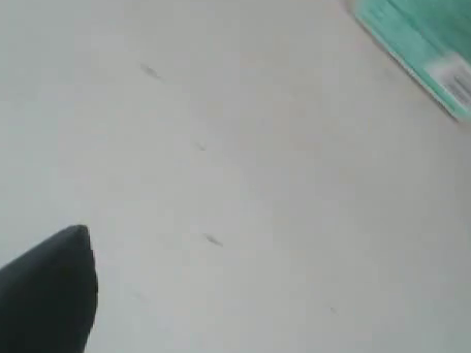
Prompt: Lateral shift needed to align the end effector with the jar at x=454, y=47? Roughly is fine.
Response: right by 5 centimeters

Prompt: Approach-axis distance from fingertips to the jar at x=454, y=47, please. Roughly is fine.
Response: 7 centimeters

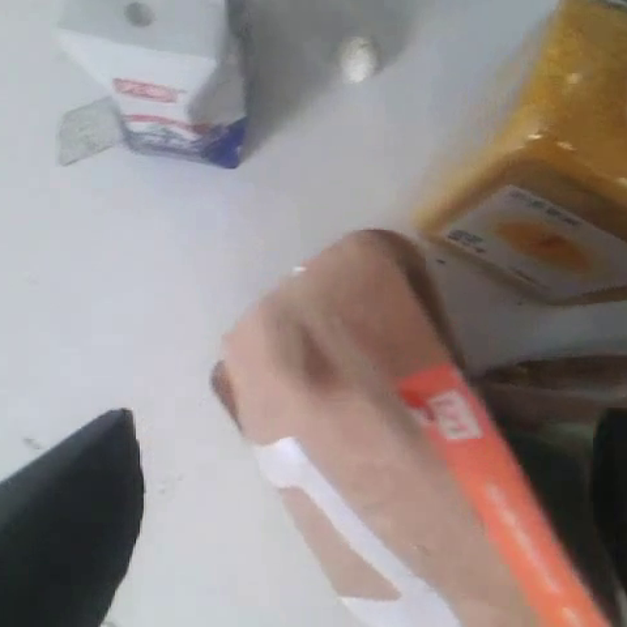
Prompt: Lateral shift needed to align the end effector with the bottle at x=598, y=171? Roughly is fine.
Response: right by 6 centimeters

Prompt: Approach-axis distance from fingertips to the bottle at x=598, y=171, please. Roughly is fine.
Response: 7 centimeters

